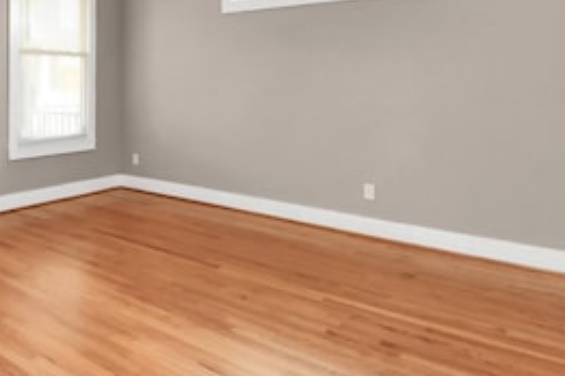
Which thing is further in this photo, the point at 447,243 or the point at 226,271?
the point at 447,243

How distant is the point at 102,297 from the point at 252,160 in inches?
92.0

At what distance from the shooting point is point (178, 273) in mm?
3455

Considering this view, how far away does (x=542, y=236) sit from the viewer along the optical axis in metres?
4.12

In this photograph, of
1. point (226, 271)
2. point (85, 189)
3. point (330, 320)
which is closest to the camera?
point (330, 320)

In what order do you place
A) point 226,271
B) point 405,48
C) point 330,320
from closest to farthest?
point 330,320 → point 226,271 → point 405,48

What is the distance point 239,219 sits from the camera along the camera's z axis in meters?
4.87

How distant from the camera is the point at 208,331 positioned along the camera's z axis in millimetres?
2731

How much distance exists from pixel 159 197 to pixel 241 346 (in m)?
3.12

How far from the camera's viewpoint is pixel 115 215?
4684mm

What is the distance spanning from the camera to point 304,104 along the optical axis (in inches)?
185

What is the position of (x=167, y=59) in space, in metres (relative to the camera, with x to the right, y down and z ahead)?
(-1.20, -1.34, 5.30)

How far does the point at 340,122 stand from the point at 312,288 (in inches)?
63.9

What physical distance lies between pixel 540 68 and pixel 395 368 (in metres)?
2.34

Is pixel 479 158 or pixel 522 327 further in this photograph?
pixel 479 158

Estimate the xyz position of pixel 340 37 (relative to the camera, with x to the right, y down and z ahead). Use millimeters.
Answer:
(427, -1242, 4464)

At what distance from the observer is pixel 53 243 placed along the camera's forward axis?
3.75 m

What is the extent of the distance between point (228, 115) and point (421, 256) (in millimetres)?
1976

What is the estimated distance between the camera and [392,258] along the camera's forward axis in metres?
4.15

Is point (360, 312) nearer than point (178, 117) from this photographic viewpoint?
Yes

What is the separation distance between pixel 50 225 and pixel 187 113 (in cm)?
182

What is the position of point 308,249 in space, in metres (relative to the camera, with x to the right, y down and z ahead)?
(0.12, 0.41, 4.18)

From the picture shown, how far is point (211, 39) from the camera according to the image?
5036 mm
